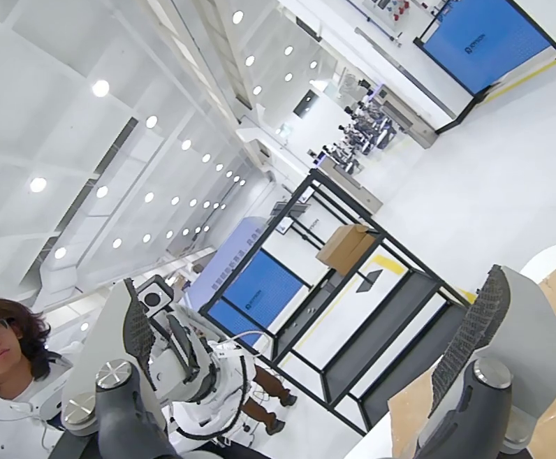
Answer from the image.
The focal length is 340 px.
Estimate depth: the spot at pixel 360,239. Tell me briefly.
139 cm.
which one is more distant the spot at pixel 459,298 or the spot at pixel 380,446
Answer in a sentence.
The spot at pixel 459,298 is further away.
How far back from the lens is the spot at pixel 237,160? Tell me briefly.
Maybe 609 cm.
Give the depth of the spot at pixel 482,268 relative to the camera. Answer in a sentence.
I'd estimate 166 cm.
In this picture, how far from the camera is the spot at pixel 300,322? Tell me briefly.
Approximately 154 cm.
